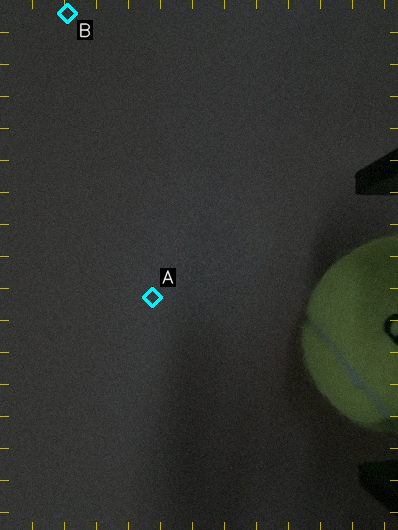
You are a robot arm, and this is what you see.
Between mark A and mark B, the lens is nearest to mark A.
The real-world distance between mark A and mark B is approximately 5.5 in.
